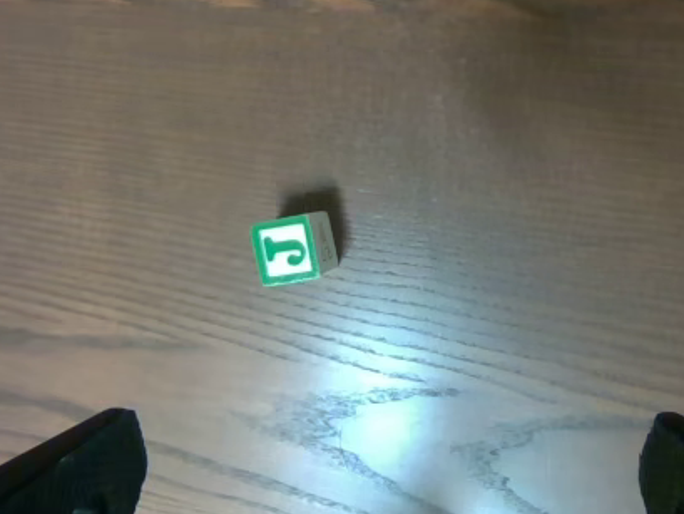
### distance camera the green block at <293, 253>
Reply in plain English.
It's roughly 9.8 in from the lens.

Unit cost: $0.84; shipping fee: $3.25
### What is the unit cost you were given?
The unit cost is $0.84.

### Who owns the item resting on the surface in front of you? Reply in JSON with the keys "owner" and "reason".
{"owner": null, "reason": "I can't tell who owns it from a photo."}

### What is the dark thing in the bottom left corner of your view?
It is one of the fingertips of my gripper.

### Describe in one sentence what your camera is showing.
A small block with a green letter and green border sits on a brown wood-grain surface, with dark gripper tips at the lower corners and a bright patch of light reflecting off the surface.

